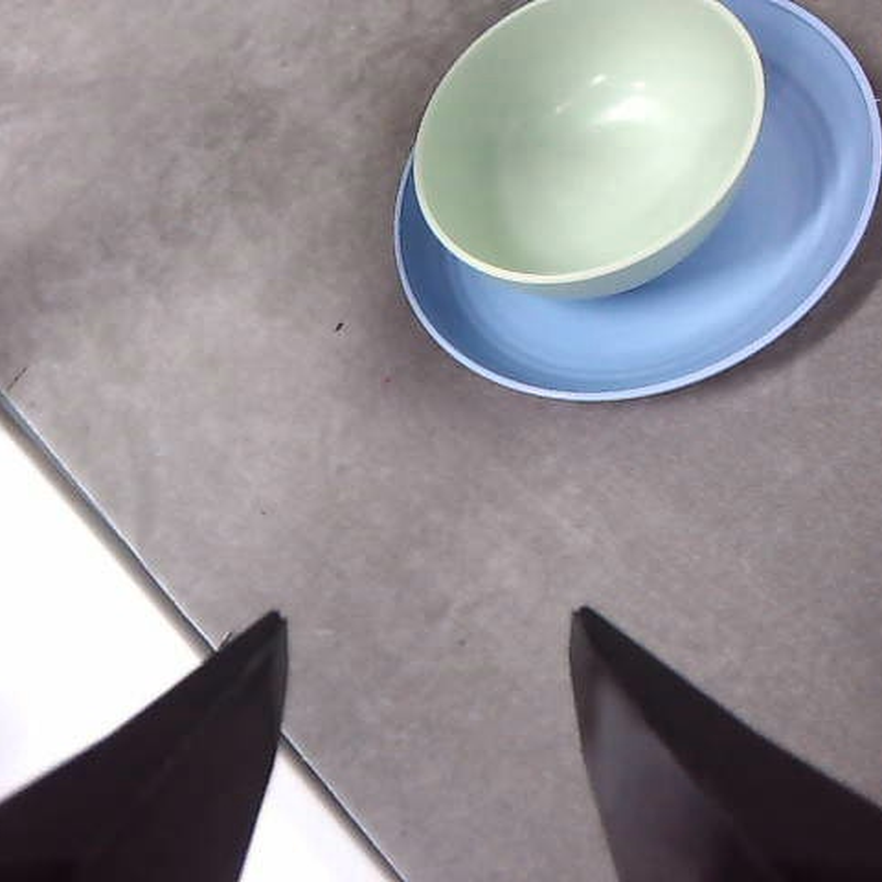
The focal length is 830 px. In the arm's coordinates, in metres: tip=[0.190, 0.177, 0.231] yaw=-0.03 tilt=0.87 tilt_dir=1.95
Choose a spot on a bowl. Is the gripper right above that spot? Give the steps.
Bowl: pixel (590, 140)
Where the gripper would land: (664, 733)
Offset right in the picture ≈ -0.004 m
Offset up in the picture ≈ 0.254 m
Picture right, in the arm's axes = (cos(yaw), sin(yaw)) = (cos(-0.03), sin(-0.03)) = (1.000, -0.030)
Picture up, in the arm's axes = (-sin(yaw), cos(yaw)) = (0.030, 1.000)
Move = offset right × picture right + offset up × picture up = -0.004 × (1.000, -0.030) + 0.254 × (0.030, 1.000) = (0.004, 0.254) m
Target = tip + move = (0.190, 0.177) + (0.004, 0.254) = (0.194, 0.431) m
Length of the move = √(0.004² + 0.254²) = 0.254 m
Lined up (within 0.02 m)? 0.254 ≥ 0.02, so no
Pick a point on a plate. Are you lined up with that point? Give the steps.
Plate: pixel (739, 278)
Where the gripper would land: (664, 733)
Offset right in the picture ≈ 0.049 m
Offset up in the picture ≈ 0.174 m
Picture right, in the arm's axes = (cos(yaw), sin(yaw)) = (cos(-0.03), sin(-0.03)) = (1.000, -0.030)
Picture up, in the arm's axes = (-sin(yaw), cos(yaw)) = (0.030, 1.000)
Move = offset right × picture right + offset up × picture up = 0.049 × (1.000, -0.030) + 0.174 × (0.030, 1.000) = (0.054, 0.173) m
Target = tip + move = (0.190, 0.177) + (0.054, 0.173) = (0.244, 0.350) m
Length of the move = √(0.054² + 0.173²) = 0.181 m
Lined up (within 0.02 m)? 0.181 ≥ 0.02, so no
